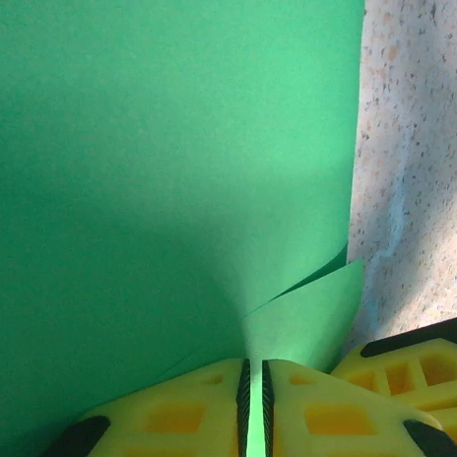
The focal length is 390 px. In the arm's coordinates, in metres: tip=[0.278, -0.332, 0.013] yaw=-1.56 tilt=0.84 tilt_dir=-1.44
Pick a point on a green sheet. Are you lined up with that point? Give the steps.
Green sheet: at (144, 160)
Where the gripper would land if lowered straight down: (243, 368)
Offset right in the image ≈ -0.021 m
Offset up in the image ≈ 0.055 m
Image right, in the arm's axes = (cos(yaw), sin(yaw)) = (cos(-1.56), sin(-1.56)) = (0.011, -1.000)
Image up, in the arm's axes = (-sin(yaw), cos(yaw)) = (1.000, 0.011)
Move = offset right × image right + offset up × image up = -0.021 × (0.011, -1.000) + 0.055 × (1.000, 0.011) = (0.055, 0.022) m
Goal = tip + move = (0.278, -0.332) + (0.055, 0.022) = (0.333, -0.310) m
Distance to move = √(0.055² + 0.022²) = 0.059 m
Lined up (within 0.02 m)? 0.059 ≥ 0.02, so no
